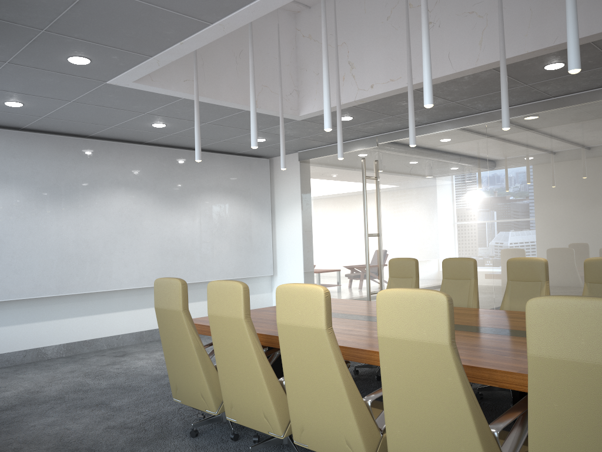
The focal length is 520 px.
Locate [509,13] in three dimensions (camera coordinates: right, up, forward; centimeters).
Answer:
(216, 220, 540)

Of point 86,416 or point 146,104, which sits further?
point 146,104

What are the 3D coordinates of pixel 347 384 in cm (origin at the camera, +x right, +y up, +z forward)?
(28, -95, 314)

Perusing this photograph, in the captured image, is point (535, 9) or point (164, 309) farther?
point (535, 9)

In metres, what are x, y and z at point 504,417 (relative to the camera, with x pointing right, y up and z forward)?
(1.08, -1.02, 2.78)

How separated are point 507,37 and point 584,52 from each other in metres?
0.78

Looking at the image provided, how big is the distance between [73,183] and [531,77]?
22.1ft

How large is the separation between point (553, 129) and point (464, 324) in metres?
3.98

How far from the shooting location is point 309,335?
3203 millimetres

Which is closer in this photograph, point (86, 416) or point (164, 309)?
point (164, 309)

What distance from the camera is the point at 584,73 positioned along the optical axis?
607cm

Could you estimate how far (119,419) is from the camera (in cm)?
507

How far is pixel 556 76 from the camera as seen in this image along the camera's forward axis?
617cm

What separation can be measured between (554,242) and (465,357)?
459 cm

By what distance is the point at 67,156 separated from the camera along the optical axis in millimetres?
8171

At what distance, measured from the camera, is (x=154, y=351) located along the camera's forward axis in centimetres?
830

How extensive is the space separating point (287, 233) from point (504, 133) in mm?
4892

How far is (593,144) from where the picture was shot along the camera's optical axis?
6.82 meters

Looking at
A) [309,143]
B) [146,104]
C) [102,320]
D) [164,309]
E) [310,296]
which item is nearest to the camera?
[310,296]

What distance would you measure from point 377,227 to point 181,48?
17.6ft

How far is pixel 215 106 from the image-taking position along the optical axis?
22.7 feet

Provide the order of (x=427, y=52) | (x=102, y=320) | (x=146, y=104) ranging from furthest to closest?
1. (x=102, y=320)
2. (x=146, y=104)
3. (x=427, y=52)

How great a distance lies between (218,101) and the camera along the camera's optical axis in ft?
21.8
